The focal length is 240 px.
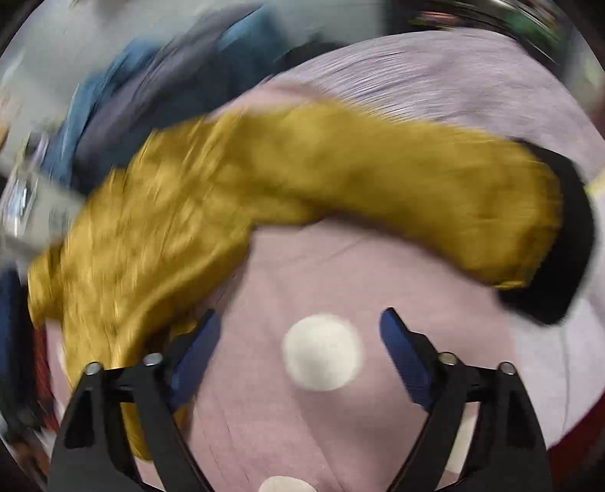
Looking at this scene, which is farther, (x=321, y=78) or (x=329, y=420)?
(x=321, y=78)

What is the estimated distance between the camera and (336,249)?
0.646ft

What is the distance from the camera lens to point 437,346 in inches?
5.82

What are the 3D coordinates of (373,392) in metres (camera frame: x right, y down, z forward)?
(0.055, 0.113, 0.150)

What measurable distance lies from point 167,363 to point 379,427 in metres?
0.164

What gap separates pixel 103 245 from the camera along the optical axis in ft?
0.837

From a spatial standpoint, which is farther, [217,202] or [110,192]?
[110,192]

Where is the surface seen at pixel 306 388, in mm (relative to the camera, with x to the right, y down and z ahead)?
(4, 114, 164)

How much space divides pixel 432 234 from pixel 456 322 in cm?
7.3

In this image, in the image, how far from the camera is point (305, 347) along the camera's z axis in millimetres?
177

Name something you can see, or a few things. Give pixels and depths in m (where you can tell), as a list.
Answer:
- bedspread (320, 420): 0.152 m
- black furry cuff (562, 243)
- grey striped cover (454, 74): 0.201 m
- jacket (166, 228)

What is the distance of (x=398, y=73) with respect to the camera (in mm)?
249

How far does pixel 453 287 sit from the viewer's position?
0.520ft

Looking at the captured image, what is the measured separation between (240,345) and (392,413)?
0.141m

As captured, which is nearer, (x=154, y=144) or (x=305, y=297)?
(x=305, y=297)

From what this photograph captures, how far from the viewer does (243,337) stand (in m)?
0.190

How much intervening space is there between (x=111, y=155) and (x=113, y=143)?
0.338ft

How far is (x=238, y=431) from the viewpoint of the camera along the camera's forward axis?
0.518 feet
